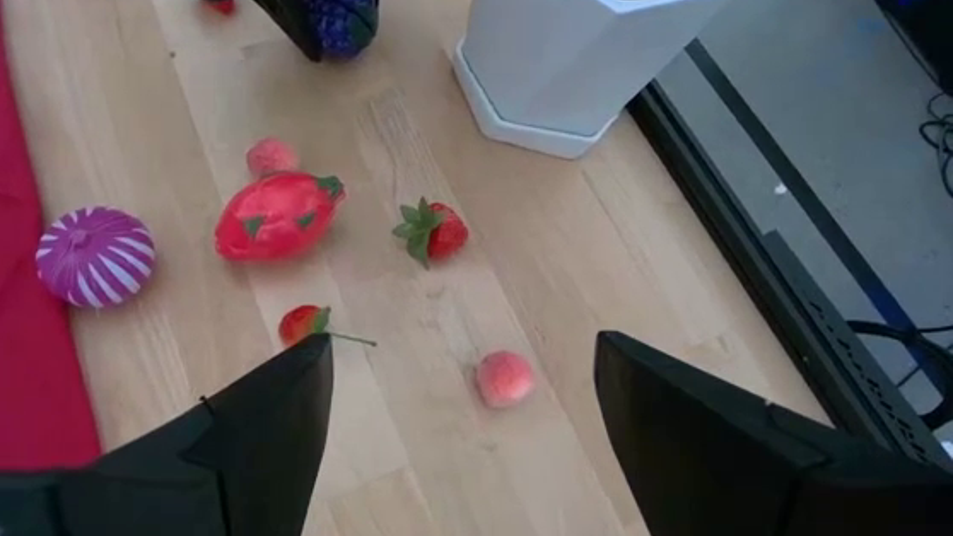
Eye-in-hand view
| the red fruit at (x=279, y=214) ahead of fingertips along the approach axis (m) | 0.19 |
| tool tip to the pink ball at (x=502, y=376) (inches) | 8 |
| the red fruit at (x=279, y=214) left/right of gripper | left |
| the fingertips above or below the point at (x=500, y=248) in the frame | below |
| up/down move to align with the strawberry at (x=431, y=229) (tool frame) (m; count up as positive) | -0.04 |
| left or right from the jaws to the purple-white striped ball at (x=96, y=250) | left |
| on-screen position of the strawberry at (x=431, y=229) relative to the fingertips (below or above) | above |
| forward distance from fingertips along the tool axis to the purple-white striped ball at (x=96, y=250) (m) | 0.16 |
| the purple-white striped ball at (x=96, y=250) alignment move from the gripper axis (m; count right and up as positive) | [-0.17, -0.04] |
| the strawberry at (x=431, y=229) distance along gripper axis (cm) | 21 |
